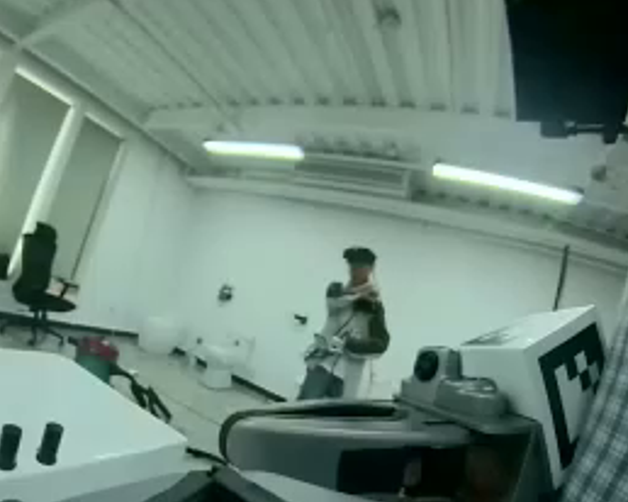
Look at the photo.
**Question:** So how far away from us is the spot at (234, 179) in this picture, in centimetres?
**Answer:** Looks like 503.8 centimetres.

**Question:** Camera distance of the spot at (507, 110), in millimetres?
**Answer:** The depth is 2725 millimetres.

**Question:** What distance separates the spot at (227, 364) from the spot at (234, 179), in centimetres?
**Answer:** roughly 253.1 centimetres

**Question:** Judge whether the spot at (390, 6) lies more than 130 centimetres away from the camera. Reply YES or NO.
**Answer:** YES

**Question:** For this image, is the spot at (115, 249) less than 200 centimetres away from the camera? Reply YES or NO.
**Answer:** NO

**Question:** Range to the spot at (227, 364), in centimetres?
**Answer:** Its depth is about 412.6 centimetres.

